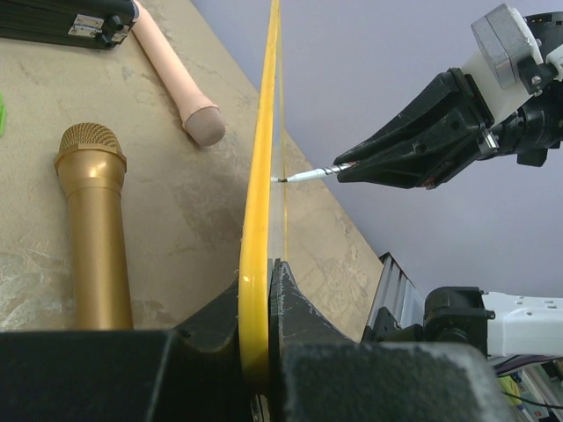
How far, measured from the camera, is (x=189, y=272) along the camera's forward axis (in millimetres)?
313

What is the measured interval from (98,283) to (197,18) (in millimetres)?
621

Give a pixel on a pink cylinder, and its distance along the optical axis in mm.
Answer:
(176,83), 424 mm

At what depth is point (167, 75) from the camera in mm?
429

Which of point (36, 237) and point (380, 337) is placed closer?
point (36, 237)

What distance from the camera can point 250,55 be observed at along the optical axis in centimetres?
71.7

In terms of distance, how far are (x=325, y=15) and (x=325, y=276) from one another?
0.49 m

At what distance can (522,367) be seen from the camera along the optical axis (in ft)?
2.19

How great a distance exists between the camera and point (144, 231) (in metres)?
0.30

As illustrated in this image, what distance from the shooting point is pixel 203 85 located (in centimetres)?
53.5

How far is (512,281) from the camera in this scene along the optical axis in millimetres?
666

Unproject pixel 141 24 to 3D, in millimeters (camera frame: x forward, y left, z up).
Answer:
(446, 192, 249)

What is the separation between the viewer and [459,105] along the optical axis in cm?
27.2

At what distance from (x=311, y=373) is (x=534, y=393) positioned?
3.443 ft

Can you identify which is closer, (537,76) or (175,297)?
(537,76)

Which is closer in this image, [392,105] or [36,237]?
[36,237]

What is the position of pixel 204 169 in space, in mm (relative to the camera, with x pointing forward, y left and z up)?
(416, 100, 54)

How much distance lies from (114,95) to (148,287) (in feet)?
0.73

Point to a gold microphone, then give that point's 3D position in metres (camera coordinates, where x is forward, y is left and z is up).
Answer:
(92, 229), at (0.231, 0.132, -0.010)
